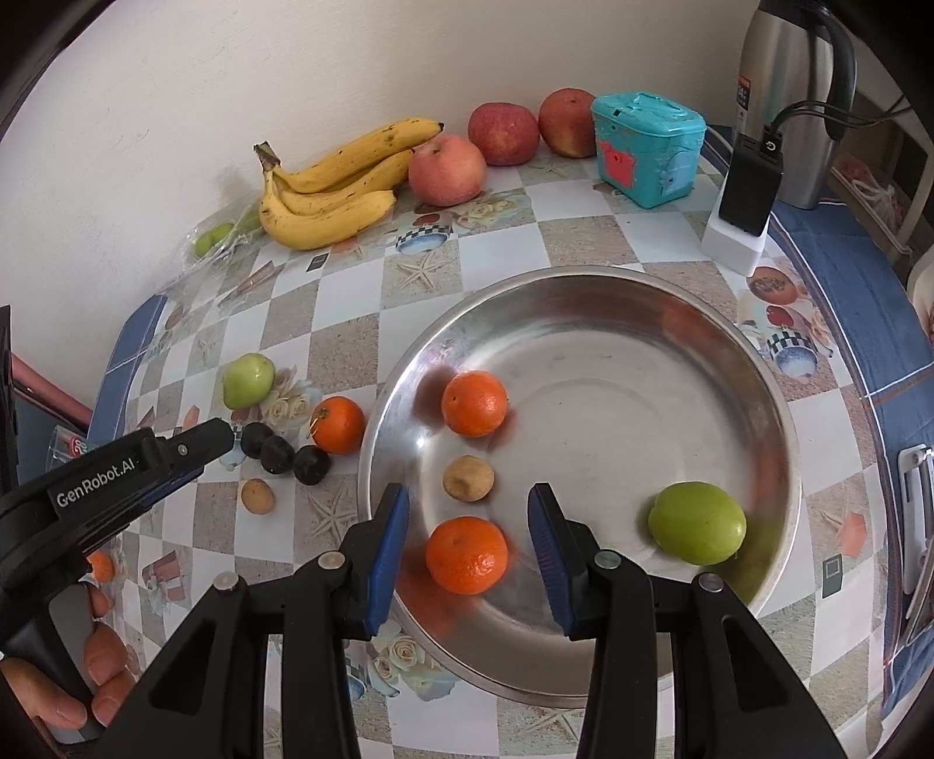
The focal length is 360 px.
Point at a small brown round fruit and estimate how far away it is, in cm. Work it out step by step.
Position in the image: (468, 475)
Endpoints: (446, 467), (490, 489)
Size in the image = √((490 - 446)² + (489 - 467)²) = 49 px
True size ≈ 2.6 cm
Distance = focal length × true size / size in the image = 360 × 2.6 / 49 = 19.1 cm
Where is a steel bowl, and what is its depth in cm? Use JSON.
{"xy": [634, 388], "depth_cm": 19.5}
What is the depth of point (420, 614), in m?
0.152
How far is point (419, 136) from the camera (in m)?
0.291
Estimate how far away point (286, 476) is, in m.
0.237
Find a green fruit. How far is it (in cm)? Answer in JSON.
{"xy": [695, 520], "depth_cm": 13.1}
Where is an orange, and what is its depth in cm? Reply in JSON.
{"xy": [465, 552], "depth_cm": 15.5}
